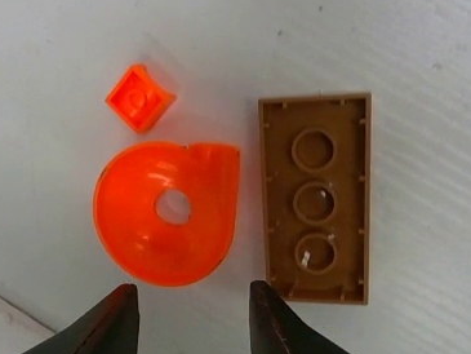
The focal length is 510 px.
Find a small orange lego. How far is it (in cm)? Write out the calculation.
Pixel: (138, 100)
Edges: (122, 80), (159, 118)
Apparent size = √((159 − 122)² + (118 − 80)²) = 53 px
Physical size ≈ 1.7 cm
Depth = focal length × physical size ÷ apparent size = 510 × 1.7 ÷ 53 = 16.4 cm
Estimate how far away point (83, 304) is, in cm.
20.2
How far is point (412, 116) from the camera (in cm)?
14.8
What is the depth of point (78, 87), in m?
0.17
